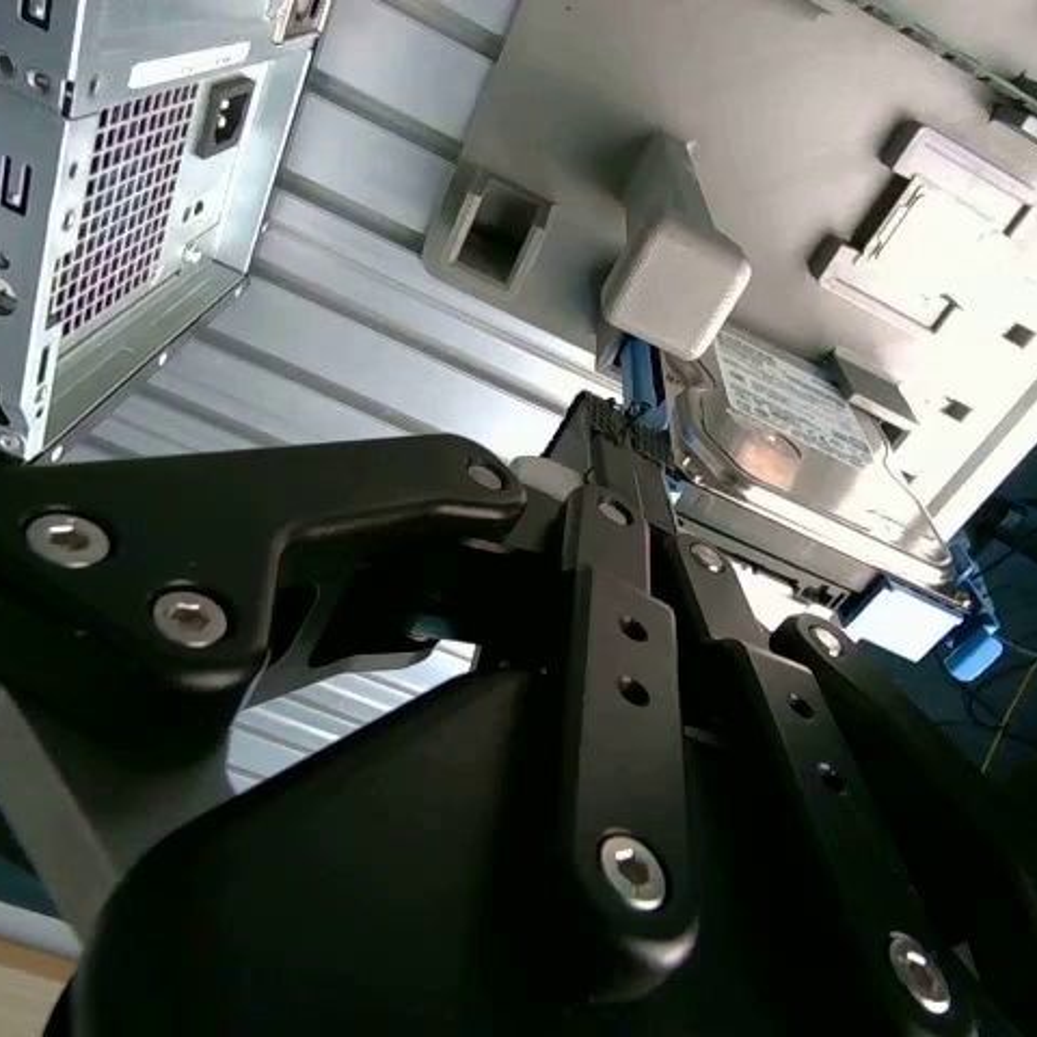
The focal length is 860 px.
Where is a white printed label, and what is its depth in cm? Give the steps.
Position in the image: (770, 389)
Opposite edges: (719, 364), (862, 436)
Span in the image = sqrt((862 - 719)^2 + (436 - 364)^2) = 160 px
Real span: about 5.8 cm
Distance = focal length * real span / span in the image = 860 * 5.8 / 160 = 31.2 cm
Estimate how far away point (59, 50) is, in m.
0.159
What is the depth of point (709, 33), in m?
0.297
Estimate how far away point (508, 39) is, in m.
0.303
